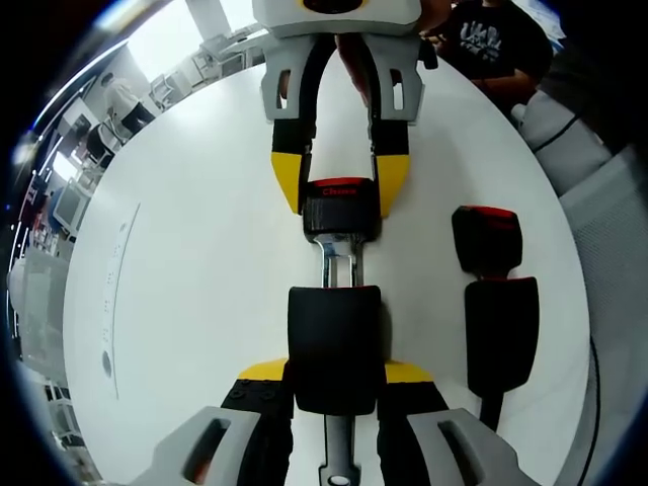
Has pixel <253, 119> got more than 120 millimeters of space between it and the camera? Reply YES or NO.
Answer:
YES
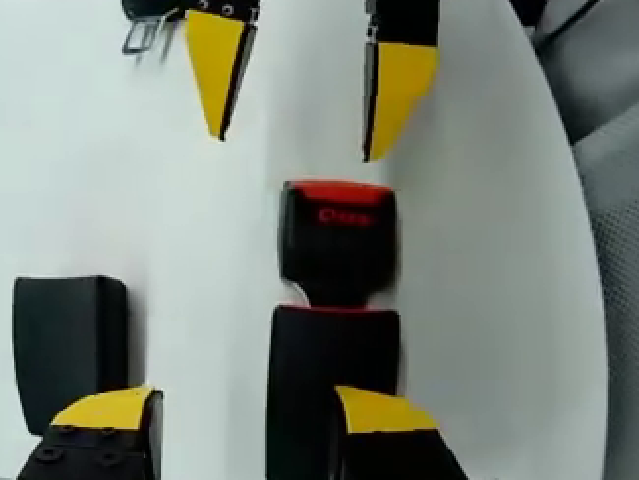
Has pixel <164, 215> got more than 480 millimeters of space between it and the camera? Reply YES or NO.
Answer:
NO
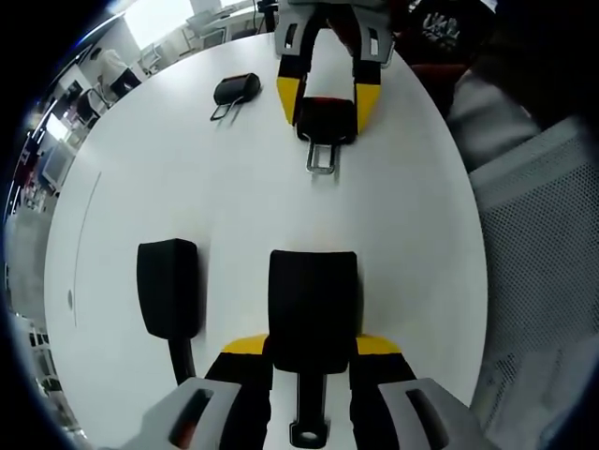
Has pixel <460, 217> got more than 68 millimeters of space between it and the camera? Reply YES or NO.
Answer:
YES
